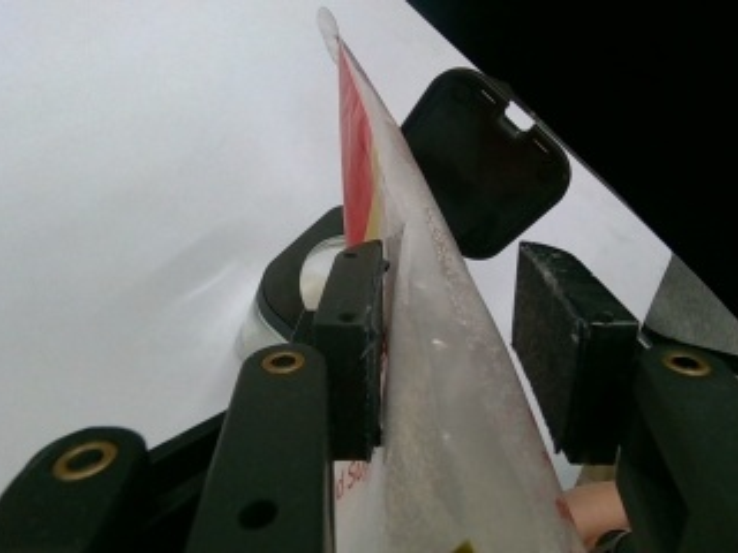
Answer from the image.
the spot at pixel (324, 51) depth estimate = 40cm
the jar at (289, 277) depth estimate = 22cm
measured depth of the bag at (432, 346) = 9cm
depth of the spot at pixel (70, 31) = 32cm
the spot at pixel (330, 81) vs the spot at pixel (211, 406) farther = the spot at pixel (330, 81)
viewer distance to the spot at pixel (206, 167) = 32cm
